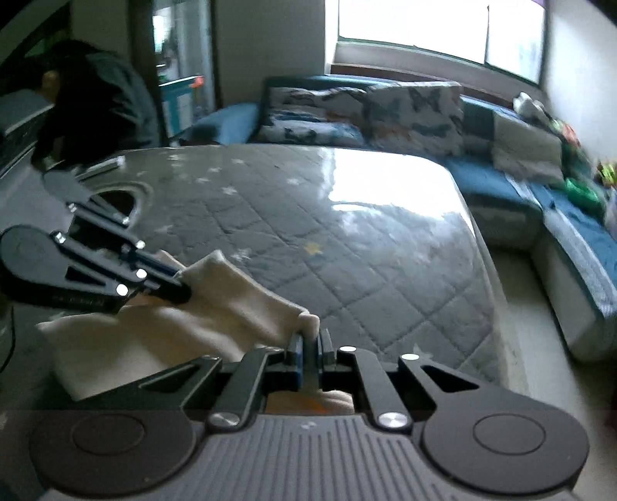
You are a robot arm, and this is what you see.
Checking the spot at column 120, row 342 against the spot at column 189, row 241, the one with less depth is the spot at column 120, row 342.
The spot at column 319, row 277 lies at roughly 10.8 in from the camera.
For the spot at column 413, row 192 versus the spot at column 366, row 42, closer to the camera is the spot at column 413, row 192.
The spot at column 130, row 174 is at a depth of 19.4 in.
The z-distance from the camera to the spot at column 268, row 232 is 12.9 in.
